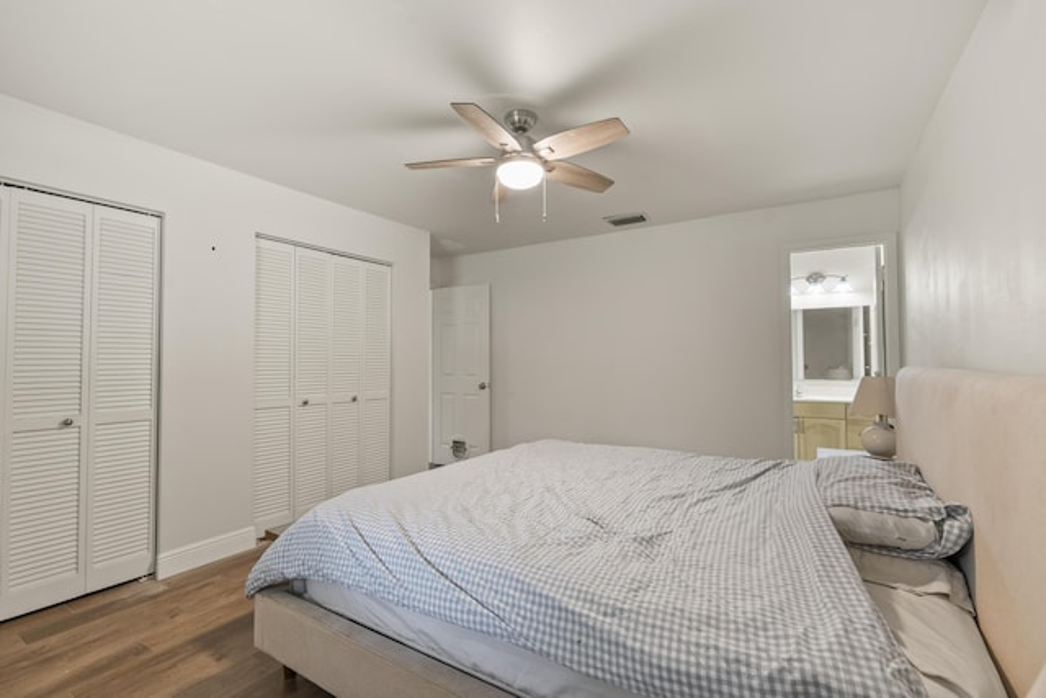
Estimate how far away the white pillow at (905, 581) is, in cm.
140.1
